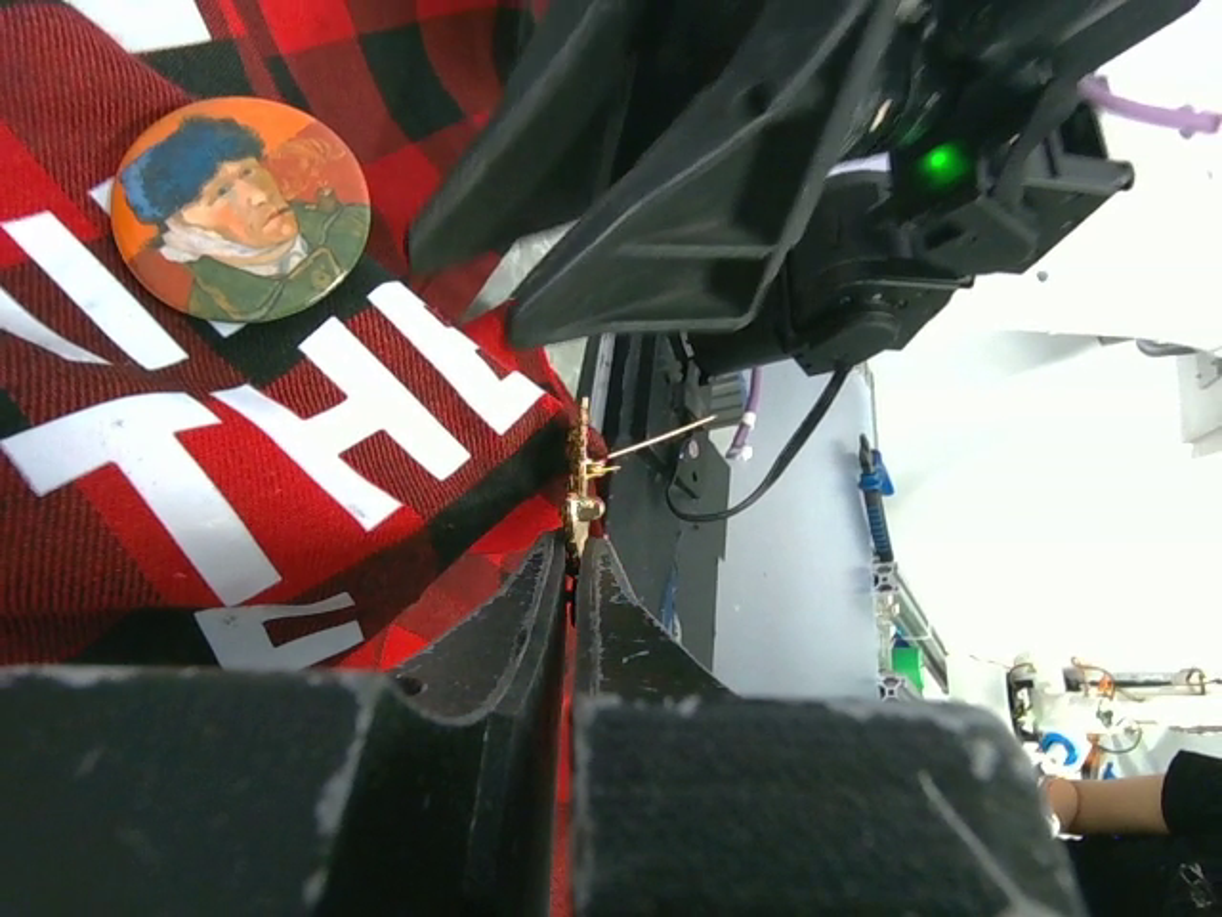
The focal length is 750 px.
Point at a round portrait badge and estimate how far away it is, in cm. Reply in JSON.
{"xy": [243, 207], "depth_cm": 13.2}
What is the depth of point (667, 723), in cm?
3.3
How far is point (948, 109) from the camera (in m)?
0.268
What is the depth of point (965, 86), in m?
0.258
